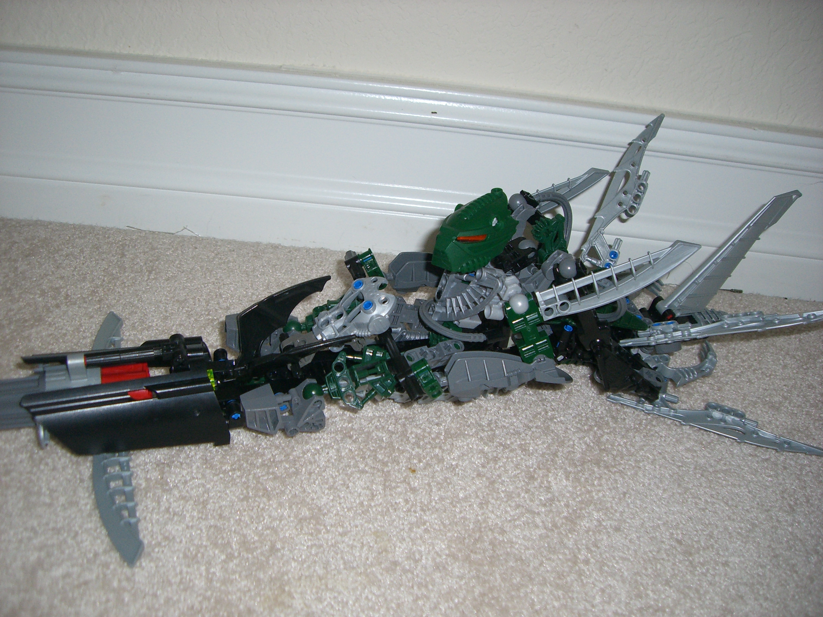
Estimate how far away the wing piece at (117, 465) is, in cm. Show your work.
Edge pixels: (107, 314), (132, 566)
Physical span ≈ 11.9 cm
Span in pixels = √((132 - 107)² + (566 - 314)²) = 253 px
Focal length ≈ 900 px
Distance from the camera = focal length · physical span / span in pixels = 900 · 11.9 / 253 = 42.3 cm
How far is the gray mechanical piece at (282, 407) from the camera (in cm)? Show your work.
Edge pixels: (245, 414), (324, 404)
Physical span ≈ 3.9 cm
Span in pixels = √((324 - 245)² + (414 - 404)²) = 80 px
Distance from the camera = focal length · physical span / span in pixels = 900 · 3.9 / 80 = 43.9 cm
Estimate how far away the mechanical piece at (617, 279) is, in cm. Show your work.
Edge pixels: (538, 308), (698, 248)
Physical span ≈ 8.7 cm
Span in pixels = √((698 - 538)² + (308 - 248)²) = 171 px
Distance from the camera = focal length · physical span / span in pixels = 900 · 8.7 / 171 = 45.8 cm
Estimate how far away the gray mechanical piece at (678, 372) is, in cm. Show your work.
Edge pixels: (648, 365), (716, 354)
Physical span ≈ 3.8 cm
Span in pixels = √((716 - 648)² + (365 - 354)²) = 69 px
Distance from the camera = focal length · physical span / span in pixels = 900 · 3.8 / 69 = 49.6 cm
